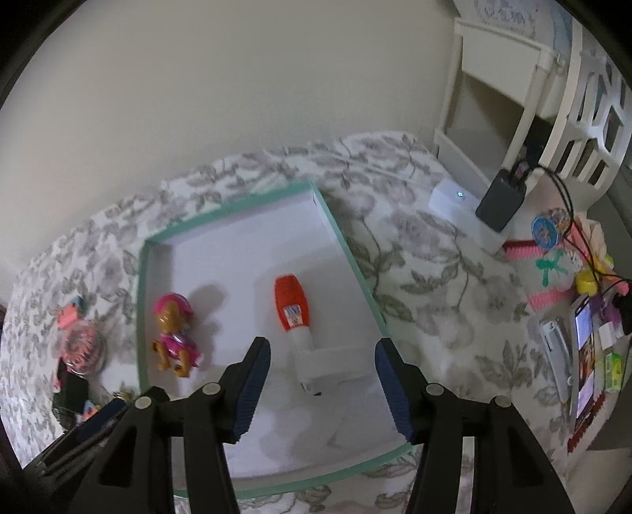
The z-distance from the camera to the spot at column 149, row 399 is 6.5 cm.
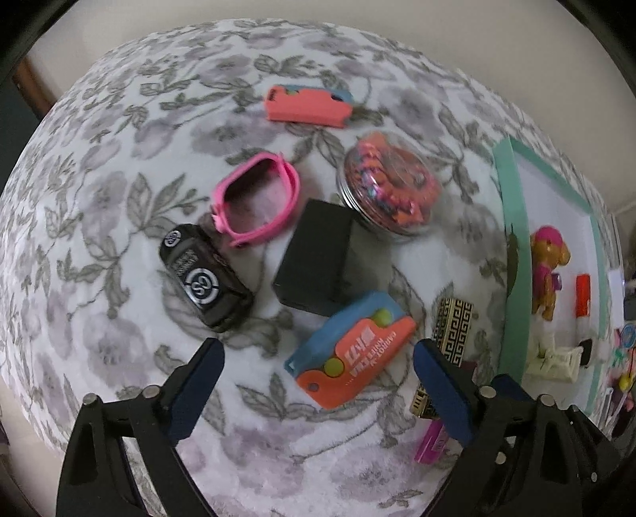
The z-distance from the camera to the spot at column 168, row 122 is 16.7 cm.
